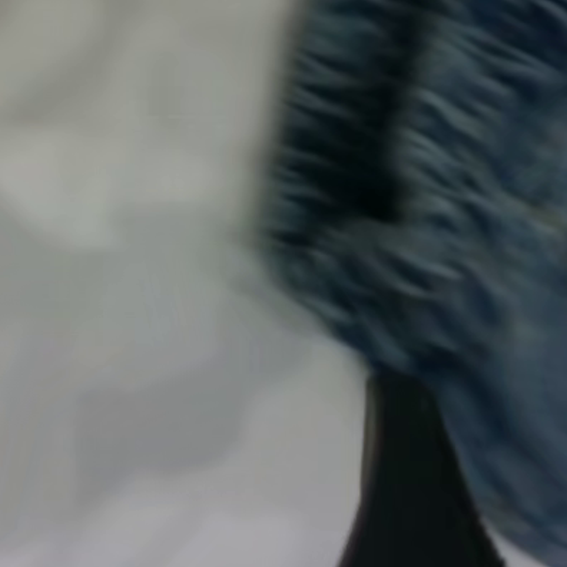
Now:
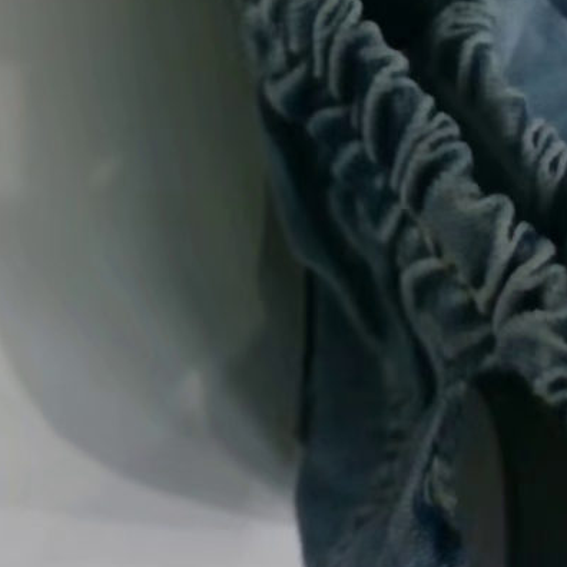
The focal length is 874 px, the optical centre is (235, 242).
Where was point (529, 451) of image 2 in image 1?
on the gripper
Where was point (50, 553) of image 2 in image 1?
out of view
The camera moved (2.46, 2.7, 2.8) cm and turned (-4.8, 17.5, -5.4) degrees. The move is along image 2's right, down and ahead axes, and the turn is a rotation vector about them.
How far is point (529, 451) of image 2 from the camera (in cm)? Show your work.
Same point in image 1: it moves with the camera, so can't triangulate
Depth by eye ≈ 10.3 cm
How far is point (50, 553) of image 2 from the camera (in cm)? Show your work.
Same point in image 1: out of view, so can't triangulate
Depth by eye ≈ 25.0 cm
